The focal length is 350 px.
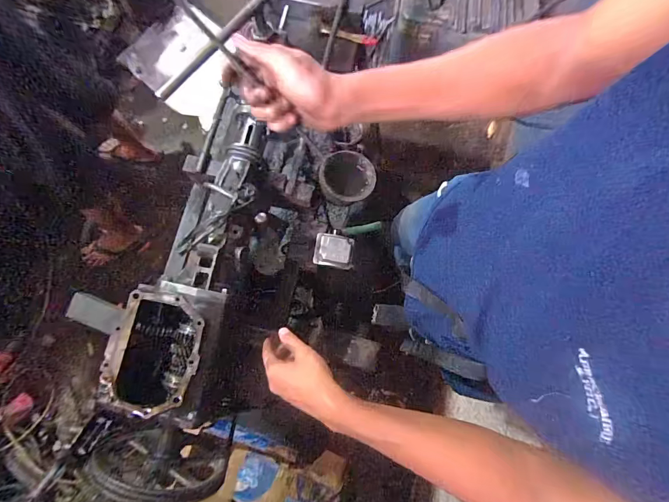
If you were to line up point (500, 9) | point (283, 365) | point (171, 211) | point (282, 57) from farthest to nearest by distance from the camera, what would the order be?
point (171, 211) → point (500, 9) → point (283, 365) → point (282, 57)

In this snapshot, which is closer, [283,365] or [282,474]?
[283,365]

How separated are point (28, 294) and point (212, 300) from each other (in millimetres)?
1191

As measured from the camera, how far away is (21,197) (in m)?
1.286

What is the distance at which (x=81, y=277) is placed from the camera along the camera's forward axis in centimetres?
142.6

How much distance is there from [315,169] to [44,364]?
4.434 feet

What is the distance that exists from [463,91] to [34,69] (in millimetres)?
1616

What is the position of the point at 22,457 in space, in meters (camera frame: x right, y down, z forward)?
(-1.096, 0.725, 1.219)

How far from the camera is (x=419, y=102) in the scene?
14.27 inches

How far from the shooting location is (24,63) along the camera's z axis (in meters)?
1.246

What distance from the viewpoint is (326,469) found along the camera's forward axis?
1.277 m

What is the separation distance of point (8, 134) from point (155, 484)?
4.342 ft

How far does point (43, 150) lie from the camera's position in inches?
50.75

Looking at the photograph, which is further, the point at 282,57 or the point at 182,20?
the point at 182,20

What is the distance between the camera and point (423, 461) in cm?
35.5

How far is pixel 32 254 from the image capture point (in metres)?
1.332

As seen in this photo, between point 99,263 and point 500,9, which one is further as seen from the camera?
point 99,263

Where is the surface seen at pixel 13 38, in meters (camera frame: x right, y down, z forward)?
(-1.123, -0.743, 1.214)

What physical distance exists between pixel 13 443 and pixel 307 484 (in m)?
1.054

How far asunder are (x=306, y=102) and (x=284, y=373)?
12.47 inches

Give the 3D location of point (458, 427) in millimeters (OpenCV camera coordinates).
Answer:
(132, 189, 373)

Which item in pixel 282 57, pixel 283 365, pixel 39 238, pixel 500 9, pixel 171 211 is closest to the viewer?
pixel 282 57

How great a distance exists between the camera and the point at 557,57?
1.043ft
